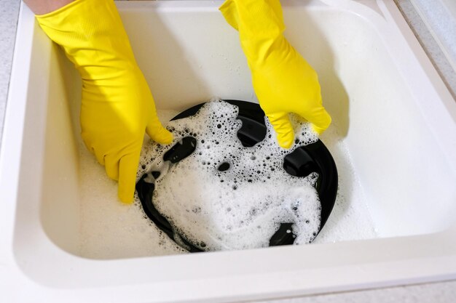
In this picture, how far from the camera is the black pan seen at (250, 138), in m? The range from the camera to the black pan seen at (250, 138) is 0.931 meters.
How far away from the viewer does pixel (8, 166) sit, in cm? Pixel (8, 166) is at a depth of 67.1 centimeters.
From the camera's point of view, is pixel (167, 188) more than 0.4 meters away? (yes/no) Yes.
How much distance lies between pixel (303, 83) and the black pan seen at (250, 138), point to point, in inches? A straight line from pixel (303, 83) to the black pan seen at (250, 138) would be 4.6 inches long.
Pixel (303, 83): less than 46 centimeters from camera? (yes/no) No.
